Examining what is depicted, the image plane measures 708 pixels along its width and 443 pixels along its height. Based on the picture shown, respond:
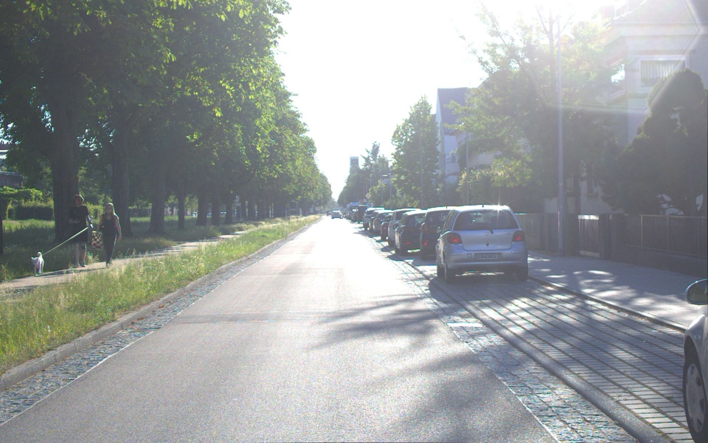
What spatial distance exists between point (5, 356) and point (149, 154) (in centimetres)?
5235

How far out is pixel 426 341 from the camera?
14450 mm

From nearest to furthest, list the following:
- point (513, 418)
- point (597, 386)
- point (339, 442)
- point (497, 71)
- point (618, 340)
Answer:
point (339, 442), point (513, 418), point (597, 386), point (618, 340), point (497, 71)

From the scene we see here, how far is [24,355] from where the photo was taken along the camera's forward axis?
12199 mm

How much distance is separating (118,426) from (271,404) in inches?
52.2

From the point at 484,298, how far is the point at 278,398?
1191cm

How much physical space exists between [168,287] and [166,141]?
3254 cm

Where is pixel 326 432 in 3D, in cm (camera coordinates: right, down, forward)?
(-17, 142, 841)

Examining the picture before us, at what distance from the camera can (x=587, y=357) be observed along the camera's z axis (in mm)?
12607

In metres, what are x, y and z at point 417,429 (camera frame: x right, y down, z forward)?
(0.44, 1.42, 8.50)

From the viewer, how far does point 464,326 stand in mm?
16838

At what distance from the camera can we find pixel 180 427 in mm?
8589

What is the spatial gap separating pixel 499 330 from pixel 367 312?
10.6ft

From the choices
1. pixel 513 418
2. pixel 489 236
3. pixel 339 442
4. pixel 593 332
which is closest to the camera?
pixel 339 442

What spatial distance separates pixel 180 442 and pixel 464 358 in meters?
5.16

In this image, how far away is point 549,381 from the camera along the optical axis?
11.0 meters

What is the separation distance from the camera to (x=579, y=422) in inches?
350

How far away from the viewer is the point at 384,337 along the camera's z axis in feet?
48.8

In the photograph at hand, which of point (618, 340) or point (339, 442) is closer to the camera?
point (339, 442)

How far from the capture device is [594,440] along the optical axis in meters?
8.19

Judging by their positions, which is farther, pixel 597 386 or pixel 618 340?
pixel 618 340

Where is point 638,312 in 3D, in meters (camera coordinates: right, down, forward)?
(3.87, 1.28, 17.02)

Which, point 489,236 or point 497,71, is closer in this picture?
point 489,236
